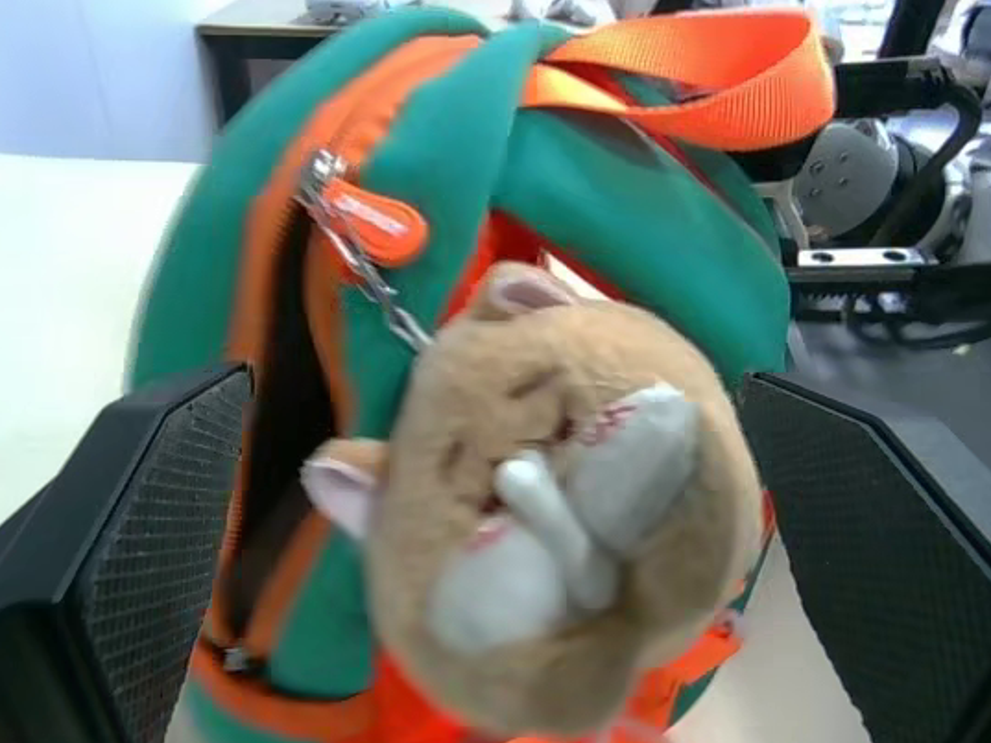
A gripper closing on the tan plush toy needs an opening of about 7.2 centimeters.
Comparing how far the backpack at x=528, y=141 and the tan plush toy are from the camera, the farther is the backpack.
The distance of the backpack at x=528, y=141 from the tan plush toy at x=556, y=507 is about 9.5 centimeters.
